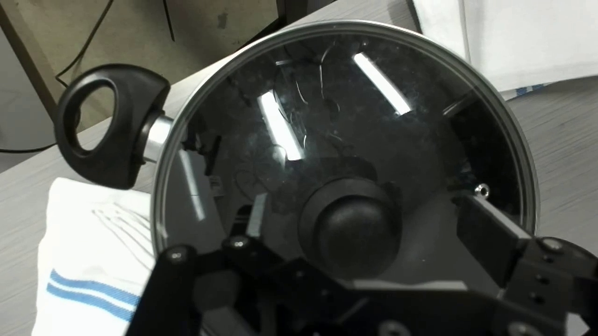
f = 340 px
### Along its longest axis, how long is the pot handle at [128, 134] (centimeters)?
Around 7.8 centimeters

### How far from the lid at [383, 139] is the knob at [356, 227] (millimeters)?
Around 67 millimeters

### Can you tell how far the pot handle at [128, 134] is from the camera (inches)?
Around 8.8 inches

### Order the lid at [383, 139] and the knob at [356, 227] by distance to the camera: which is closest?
The knob

